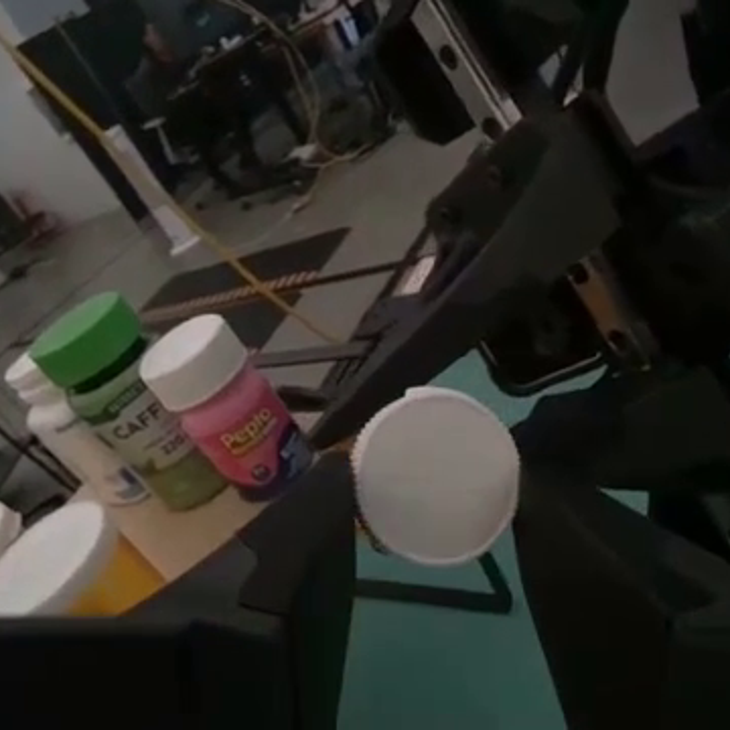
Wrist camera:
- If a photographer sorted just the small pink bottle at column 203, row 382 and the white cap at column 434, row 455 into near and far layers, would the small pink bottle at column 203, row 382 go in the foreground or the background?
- the background
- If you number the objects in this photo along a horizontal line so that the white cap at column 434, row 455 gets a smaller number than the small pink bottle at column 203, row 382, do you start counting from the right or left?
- right
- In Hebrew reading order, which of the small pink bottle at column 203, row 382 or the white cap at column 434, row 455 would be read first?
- the white cap
